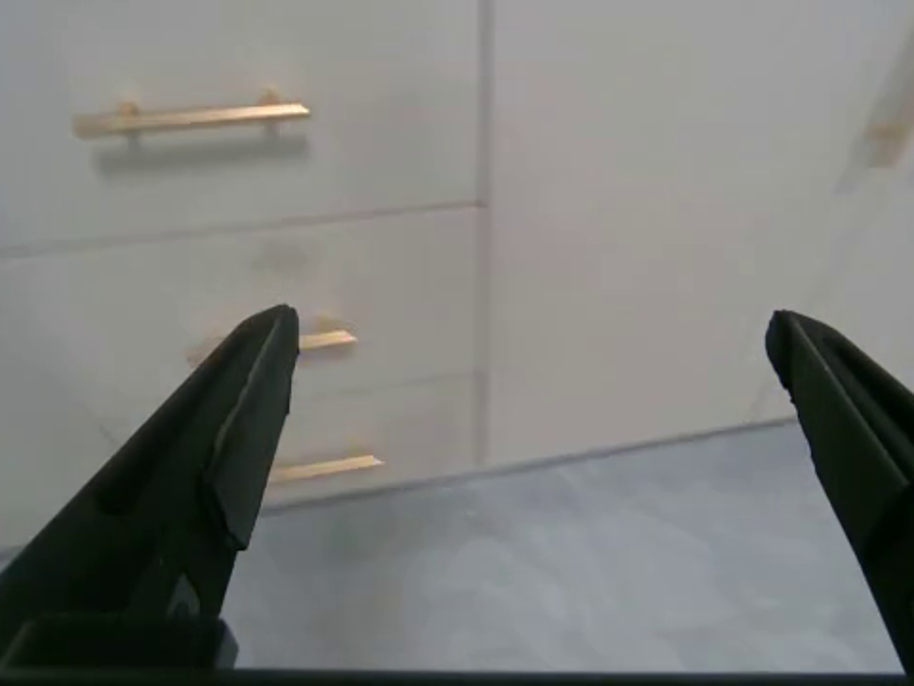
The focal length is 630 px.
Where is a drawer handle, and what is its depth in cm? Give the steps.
Pixel: (128, 122)
Edges: (72, 124), (302, 104)
Size in the image = sqrt((302 - 72)^2 + (124 - 104)^2) = 231 px
Physical size: about 16.1 cm
Depth = focal length * physical size / size in the image = 630 * 16.1 / 231 = 43.9 cm
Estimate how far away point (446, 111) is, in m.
0.51
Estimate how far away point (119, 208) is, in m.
0.50
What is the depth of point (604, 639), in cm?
83.5
